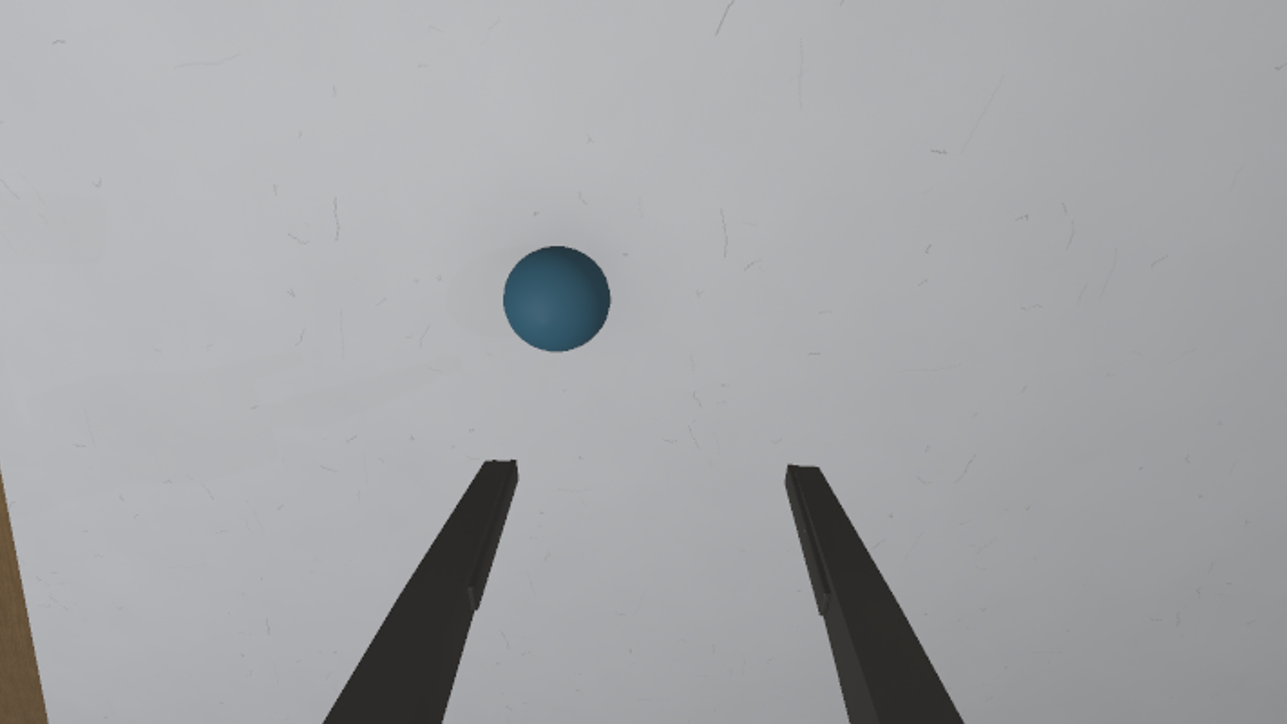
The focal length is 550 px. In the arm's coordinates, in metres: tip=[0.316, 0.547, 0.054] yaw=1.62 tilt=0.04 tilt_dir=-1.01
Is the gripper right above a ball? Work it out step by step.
Ball: pixel (556, 299)
Going straight down, the gripper lands at: (666, 263)
Error right in the image ≈ -0.040 m
Error up in the image ≈ 0.002 m
Image right, in the arm's axes = (cos(yaw), sin(yaw)) = (cos(1.62), sin(1.62)) = (-0.049, 0.999)
Image up, in the arm's axes = (-sin(yaw), cos(yaw)) = (-0.999, -0.049)
Move = error right · image right + error up · image up = -0.040 · (-0.049, 0.999) + 0.002 · (-0.999, -0.049) = (0.000, -0.040) m
New position = tip + move = (0.316, 0.547) + (0.000, -0.040) = (0.316, 0.507) m
Distance to move = √(0.000² + (-0.040)²) = 0.040 m
Lined up (within 0.02 m)? 0.040 ≥ 0.02, so no
